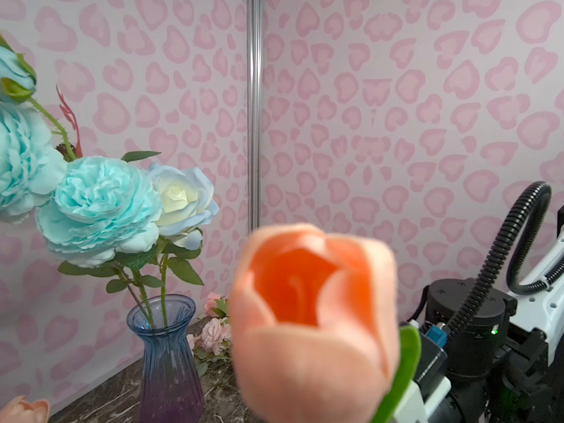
Quick one: pixel (217, 232) or pixel (506, 397), which is farther out from the camera? Return JSON.
Answer: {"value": "pixel (217, 232)"}
When you look at this picture and think about how far things are from the camera, which would you say is nearer, pixel (234, 154) or pixel (481, 326)? Return JSON.
Answer: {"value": "pixel (481, 326)"}
What's the camera's distance to pixel (201, 63) (millimeters)? No need to be exact. Return JSON.
Answer: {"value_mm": 781}
How far does the camera sit from pixel (65, 200) (millimeters)? No need to be exact. Return JSON.
Answer: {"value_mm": 212}
does pixel (165, 394) exceed 200 mm in distance from the camera
Return JSON.
Answer: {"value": true}
Based on this photo, what's the distance between pixel (165, 394) and pixel (234, 154) (millimeters)? No need to be exact. Return JSON.
Answer: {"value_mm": 617}
